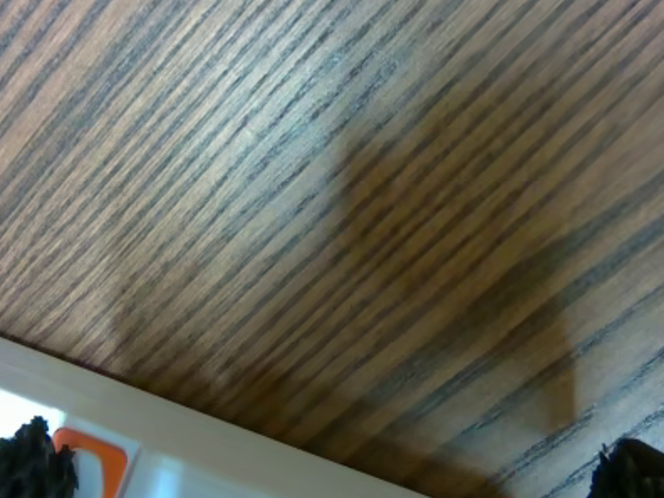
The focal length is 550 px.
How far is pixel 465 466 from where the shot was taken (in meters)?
0.111

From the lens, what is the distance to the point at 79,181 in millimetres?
113

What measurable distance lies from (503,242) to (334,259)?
3.3cm

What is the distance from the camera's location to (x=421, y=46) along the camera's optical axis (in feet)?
0.321

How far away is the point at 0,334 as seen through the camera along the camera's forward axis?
0.122 metres

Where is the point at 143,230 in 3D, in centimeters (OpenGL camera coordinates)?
(-3.9, 0.4, -11.3)

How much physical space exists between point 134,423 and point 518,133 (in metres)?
0.091

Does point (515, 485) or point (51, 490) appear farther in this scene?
point (515, 485)

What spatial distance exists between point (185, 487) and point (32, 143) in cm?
7.5

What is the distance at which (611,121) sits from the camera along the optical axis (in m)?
0.095

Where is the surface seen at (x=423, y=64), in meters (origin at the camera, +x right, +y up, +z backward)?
(0.017, 0.033, -0.099)

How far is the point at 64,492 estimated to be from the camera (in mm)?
92

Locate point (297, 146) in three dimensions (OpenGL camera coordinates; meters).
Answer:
(-0.006, 0.019, -0.105)

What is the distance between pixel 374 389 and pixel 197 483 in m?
0.038

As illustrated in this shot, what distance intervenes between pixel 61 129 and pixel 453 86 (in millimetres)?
78

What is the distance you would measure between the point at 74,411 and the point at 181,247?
37 mm

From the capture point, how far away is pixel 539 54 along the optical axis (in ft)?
0.312

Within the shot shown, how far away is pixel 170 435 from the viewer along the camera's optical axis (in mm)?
105

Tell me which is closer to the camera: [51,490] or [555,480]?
[51,490]

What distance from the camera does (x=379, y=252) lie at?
0.106 meters
